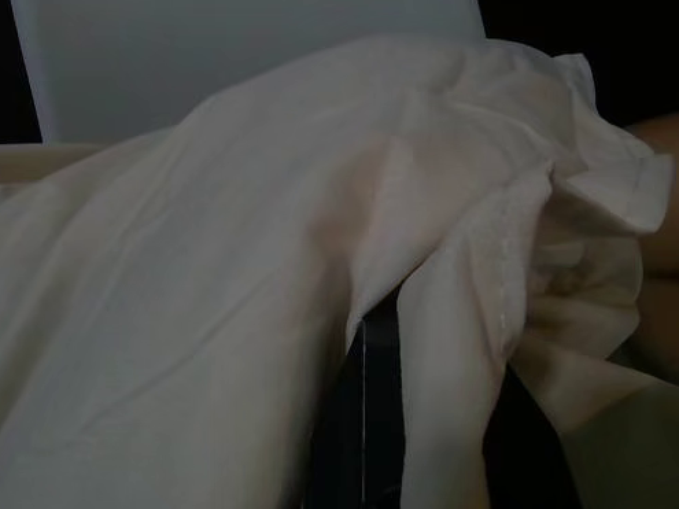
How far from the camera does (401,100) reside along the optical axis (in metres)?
0.136

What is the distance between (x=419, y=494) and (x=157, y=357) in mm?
51

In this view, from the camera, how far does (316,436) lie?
0.069 metres

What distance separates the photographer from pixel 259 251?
3.92 inches

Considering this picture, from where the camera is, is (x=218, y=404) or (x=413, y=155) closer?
(x=218, y=404)

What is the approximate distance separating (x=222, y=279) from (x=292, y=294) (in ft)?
0.056

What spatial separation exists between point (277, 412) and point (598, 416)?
7.1cm

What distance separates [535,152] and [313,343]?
7.0 centimetres

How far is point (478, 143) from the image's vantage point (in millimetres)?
120

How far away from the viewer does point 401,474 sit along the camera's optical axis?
6.5 centimetres

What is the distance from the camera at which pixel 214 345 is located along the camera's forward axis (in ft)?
0.288

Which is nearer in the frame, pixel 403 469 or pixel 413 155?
pixel 403 469

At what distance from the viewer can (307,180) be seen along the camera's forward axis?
4.39 inches

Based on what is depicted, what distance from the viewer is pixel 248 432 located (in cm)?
7.5

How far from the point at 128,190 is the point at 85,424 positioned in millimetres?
97

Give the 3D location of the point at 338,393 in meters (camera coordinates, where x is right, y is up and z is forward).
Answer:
(0.000, -0.017, 0.071)

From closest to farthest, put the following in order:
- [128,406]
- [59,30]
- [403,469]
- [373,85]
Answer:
[403,469] → [128,406] → [373,85] → [59,30]

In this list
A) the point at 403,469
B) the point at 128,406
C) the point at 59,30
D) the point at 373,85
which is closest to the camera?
the point at 403,469

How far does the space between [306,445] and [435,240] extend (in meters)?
0.038

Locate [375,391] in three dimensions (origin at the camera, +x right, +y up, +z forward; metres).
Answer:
(0.005, -0.017, 0.070)

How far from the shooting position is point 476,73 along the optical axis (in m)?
0.153

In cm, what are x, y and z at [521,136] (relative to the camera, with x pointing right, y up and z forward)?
(4.2, 2.7, 12.7)

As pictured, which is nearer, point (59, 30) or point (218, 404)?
point (218, 404)
